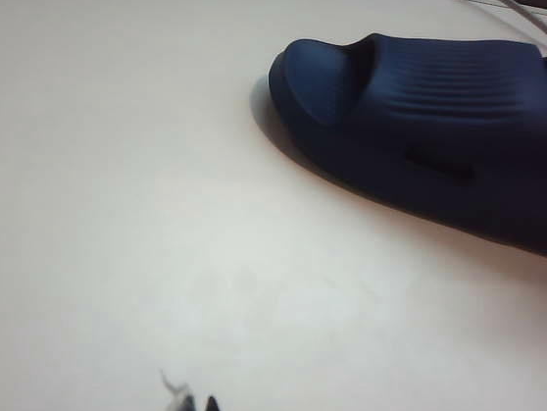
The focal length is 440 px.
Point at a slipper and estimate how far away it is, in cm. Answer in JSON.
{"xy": [428, 127], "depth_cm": 23.0}
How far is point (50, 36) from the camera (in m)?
0.305
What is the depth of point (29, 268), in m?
0.190
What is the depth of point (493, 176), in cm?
23.2
